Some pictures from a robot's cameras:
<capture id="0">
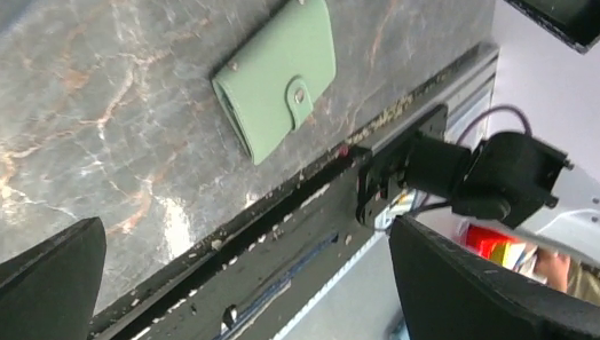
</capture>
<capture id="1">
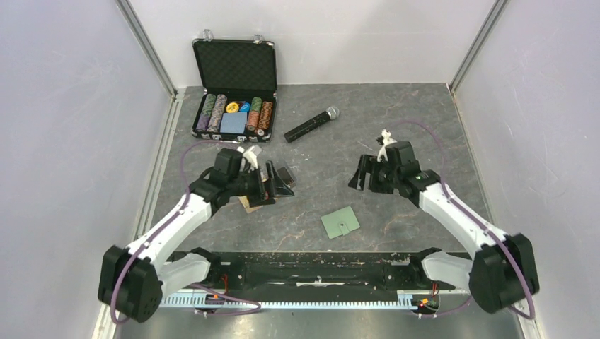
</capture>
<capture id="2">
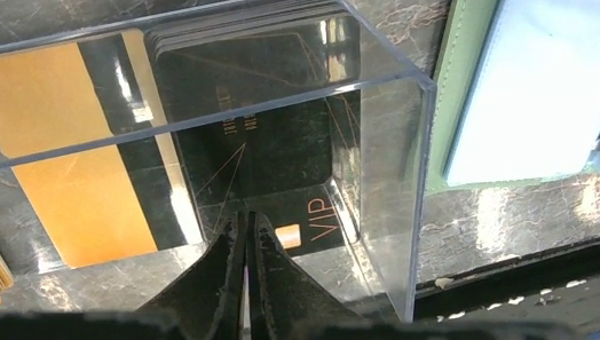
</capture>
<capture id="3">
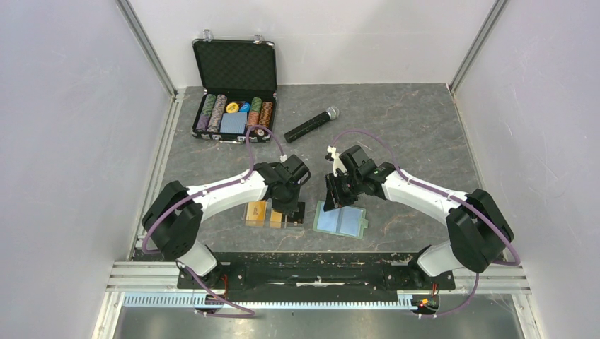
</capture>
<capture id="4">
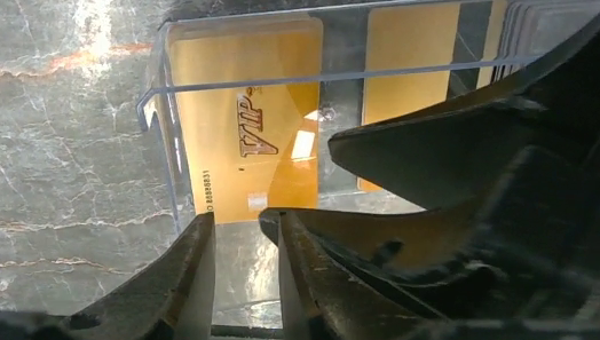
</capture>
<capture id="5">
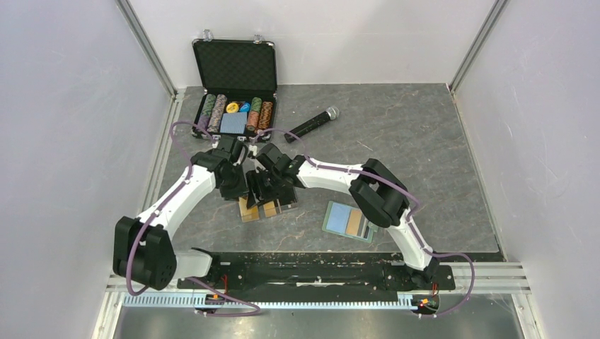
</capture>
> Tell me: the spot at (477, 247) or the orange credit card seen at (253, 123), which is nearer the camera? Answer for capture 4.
The spot at (477, 247), I think.
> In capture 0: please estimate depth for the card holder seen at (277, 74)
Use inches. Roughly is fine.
13 inches.
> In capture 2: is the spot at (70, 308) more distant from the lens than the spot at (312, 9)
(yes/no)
yes
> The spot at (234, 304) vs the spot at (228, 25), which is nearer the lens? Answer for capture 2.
The spot at (234, 304) is the nearer one.
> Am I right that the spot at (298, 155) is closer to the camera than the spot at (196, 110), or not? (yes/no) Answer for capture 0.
no
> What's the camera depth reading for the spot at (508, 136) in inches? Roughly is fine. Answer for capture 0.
20 inches or so.
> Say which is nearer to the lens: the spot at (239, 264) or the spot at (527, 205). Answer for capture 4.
The spot at (527, 205), I think.
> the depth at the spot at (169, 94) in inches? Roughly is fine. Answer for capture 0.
It's about 11 inches away.
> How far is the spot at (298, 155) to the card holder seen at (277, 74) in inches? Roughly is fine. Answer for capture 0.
Around 4 inches, point to point.
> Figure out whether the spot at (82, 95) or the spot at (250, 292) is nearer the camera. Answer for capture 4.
The spot at (82, 95), I think.
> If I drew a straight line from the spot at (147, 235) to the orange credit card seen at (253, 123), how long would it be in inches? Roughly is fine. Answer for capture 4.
Straight line: 3 inches.
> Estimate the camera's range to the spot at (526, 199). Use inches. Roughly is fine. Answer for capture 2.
9 inches, roughly.
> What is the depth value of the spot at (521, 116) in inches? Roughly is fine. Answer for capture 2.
That's 7 inches.
